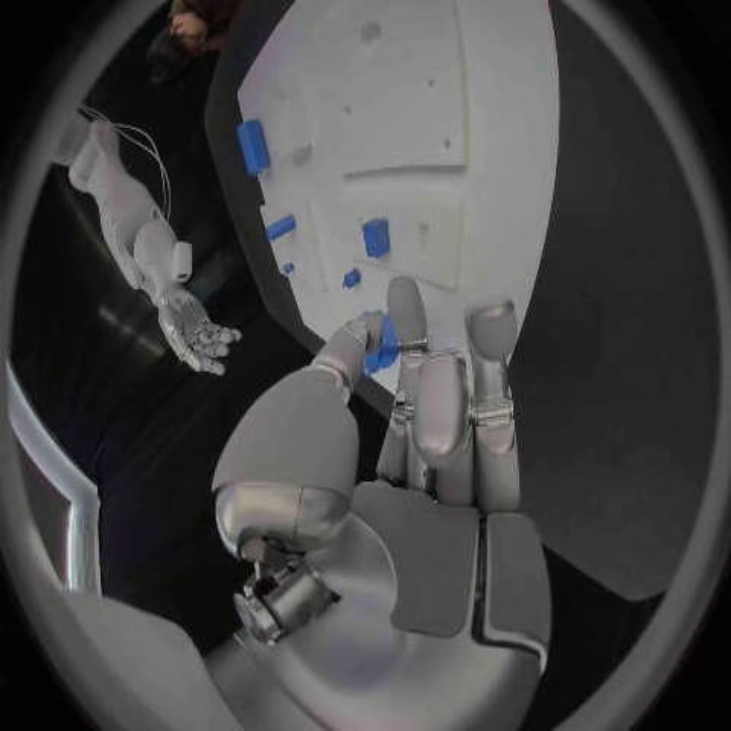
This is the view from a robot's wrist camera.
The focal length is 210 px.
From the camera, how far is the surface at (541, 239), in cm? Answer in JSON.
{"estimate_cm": 9.0}

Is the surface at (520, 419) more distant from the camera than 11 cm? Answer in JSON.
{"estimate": true}

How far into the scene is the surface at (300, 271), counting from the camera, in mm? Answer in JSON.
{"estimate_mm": 296}

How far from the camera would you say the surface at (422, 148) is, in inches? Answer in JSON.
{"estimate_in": 4.0}

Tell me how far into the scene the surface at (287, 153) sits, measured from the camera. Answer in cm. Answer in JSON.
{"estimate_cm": 15.6}

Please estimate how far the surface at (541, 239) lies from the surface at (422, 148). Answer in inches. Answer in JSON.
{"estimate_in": 3.4}

